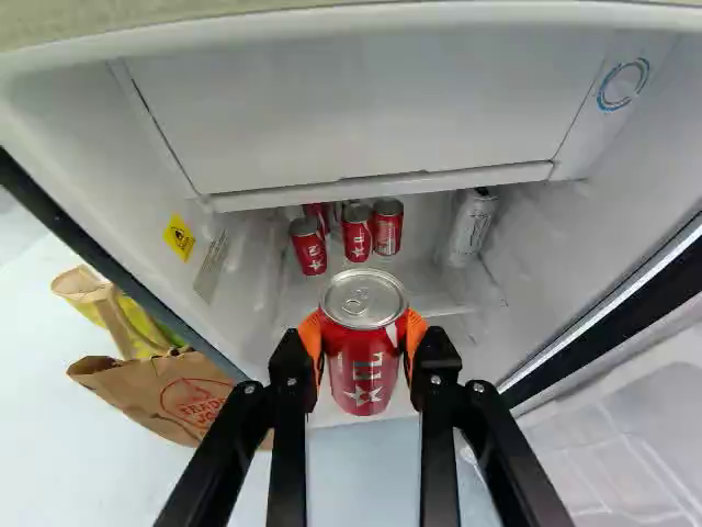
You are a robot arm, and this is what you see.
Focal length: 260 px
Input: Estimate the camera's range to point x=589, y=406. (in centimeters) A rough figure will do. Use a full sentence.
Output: The distance from the camera to point x=589, y=406 is 26 cm.
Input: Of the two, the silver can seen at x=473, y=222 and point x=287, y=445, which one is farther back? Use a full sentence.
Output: From the camera's viewpoint, the farther of the silver can seen at x=473, y=222 and point x=287, y=445 is the silver can seen at x=473, y=222.
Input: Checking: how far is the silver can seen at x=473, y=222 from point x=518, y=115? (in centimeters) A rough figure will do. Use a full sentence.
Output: From the silver can seen at x=473, y=222 to point x=518, y=115 it is 23 cm.
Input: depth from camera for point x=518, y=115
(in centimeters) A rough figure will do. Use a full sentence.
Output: Relative to the camera, point x=518, y=115 sits at a depth of 20 cm.
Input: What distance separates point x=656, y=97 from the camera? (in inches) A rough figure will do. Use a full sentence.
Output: In camera coordinates, point x=656, y=97 has a depth of 7 in.
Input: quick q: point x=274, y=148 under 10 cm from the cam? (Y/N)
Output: N
